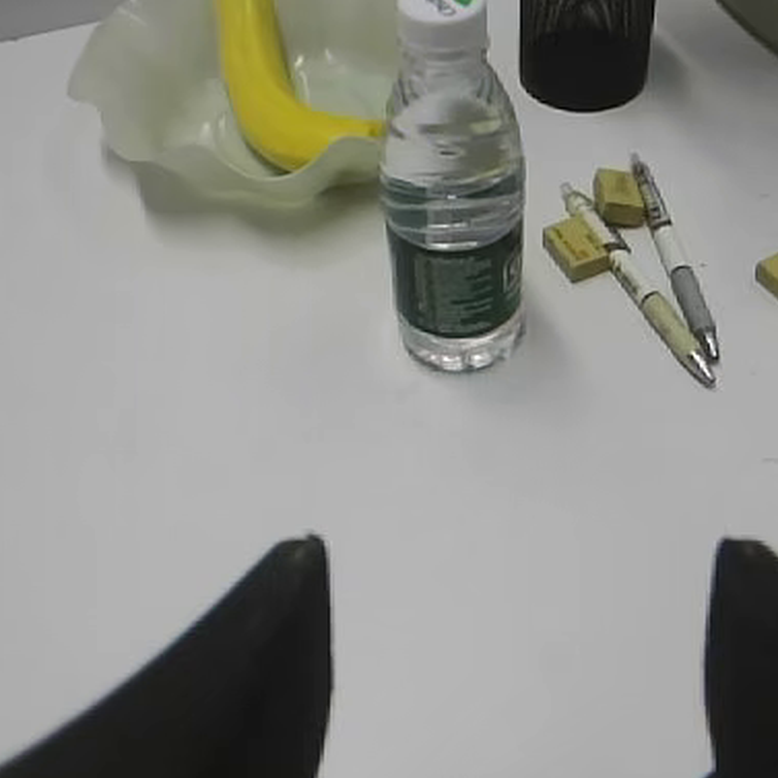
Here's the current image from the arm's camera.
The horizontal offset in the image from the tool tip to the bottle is 1.9 centimeters to the left.
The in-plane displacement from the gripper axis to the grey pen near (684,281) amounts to 8.6 centimeters to the right and 7.3 centimeters down.
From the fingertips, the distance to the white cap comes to 26.8 centimeters.
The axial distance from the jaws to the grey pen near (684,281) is 36.3 centimeters.
